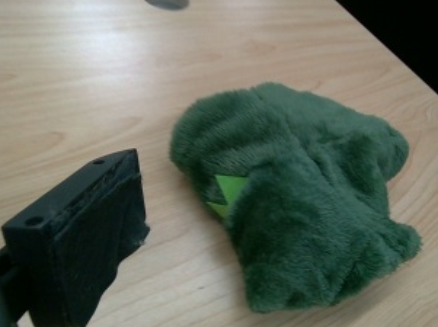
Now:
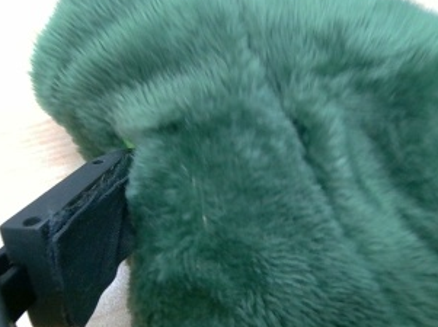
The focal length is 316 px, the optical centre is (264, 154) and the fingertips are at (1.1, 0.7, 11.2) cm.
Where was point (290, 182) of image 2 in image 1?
[318, 181]
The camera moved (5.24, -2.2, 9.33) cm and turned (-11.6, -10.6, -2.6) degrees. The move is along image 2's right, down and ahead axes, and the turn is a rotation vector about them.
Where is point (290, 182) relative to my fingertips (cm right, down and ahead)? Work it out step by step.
Match in image 1: (318, 181)
Lens distortion: small
Corrected for the turn = (318, 181) rotated by (11.6, 10.6, 2.6) degrees = (381, 120)
Shift in x = 381 - 290 = 91 px
Pixels from centre = 381 - 264 = 117 px
Depth = (focal length * move right - pixels from centre * move ahead) / shift = (316 * 5.24 - 117 * 9.33) / 91 = (1655.84 - 1091.61) / 91 = 564.23 / 91 = 6.2 cm
Right of the camera = (x - centre x) * depth / focal length = (290 - 264) * 6.2 / 316 = 0.5 cm
Down from the camera = (y - centre y) * depth / focal length = (182 - 154) * 6.2 / 316 = 0.5 cm
From the fingertips = (right, down, depth) - fingertips = (0.5, 0.5, 6.2) - (1.1, 0.7, 11.2) = (-0.6, -0.2, -5.0) cm
Would the fingertips close on that exact spot? maybe
